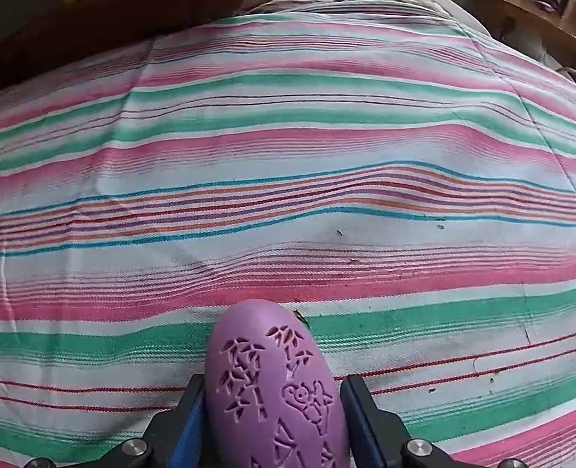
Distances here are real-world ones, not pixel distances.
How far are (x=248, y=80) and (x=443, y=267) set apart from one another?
0.580 feet

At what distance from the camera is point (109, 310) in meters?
0.126

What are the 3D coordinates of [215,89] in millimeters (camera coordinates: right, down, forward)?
(-49, -103, 216)

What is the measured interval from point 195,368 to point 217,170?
0.101 meters

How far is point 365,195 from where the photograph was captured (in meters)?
0.162

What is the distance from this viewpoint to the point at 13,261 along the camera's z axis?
140mm

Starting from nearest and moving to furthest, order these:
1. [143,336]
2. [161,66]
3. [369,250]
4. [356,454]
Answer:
[356,454] < [143,336] < [369,250] < [161,66]

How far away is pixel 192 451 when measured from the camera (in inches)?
3.05

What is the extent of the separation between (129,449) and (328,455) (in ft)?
0.191

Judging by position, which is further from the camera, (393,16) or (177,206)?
(393,16)

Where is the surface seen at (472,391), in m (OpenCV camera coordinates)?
(0.075, 0.059, 0.109)

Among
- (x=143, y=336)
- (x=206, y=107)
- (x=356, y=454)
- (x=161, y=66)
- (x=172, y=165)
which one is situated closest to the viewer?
(x=356, y=454)

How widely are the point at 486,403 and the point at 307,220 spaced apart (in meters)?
0.112

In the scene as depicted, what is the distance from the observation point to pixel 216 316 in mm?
126

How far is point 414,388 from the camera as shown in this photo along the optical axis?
0.111 meters

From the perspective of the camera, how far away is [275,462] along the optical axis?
7.9 cm

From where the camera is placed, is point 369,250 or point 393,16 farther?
point 393,16

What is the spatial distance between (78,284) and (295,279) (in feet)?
0.329

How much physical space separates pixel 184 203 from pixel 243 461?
0.391ft

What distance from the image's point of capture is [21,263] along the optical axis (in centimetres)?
14.0

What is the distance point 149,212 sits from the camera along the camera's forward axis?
15.6 cm

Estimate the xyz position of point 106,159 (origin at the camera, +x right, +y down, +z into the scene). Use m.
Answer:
(-0.108, -0.049, 0.179)

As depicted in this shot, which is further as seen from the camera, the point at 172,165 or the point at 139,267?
the point at 172,165
